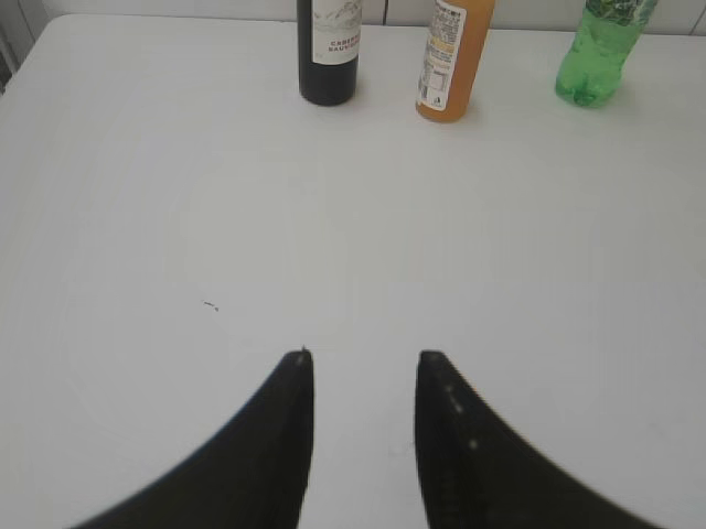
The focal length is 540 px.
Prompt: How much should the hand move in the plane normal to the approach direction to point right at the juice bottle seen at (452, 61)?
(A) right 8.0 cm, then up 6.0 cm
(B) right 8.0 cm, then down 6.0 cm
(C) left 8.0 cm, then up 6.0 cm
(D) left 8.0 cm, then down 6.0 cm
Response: (A) right 8.0 cm, then up 6.0 cm

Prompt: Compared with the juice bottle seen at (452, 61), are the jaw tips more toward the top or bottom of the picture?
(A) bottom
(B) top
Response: (A) bottom

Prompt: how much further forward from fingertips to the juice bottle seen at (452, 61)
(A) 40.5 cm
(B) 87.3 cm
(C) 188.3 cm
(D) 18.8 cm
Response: (A) 40.5 cm

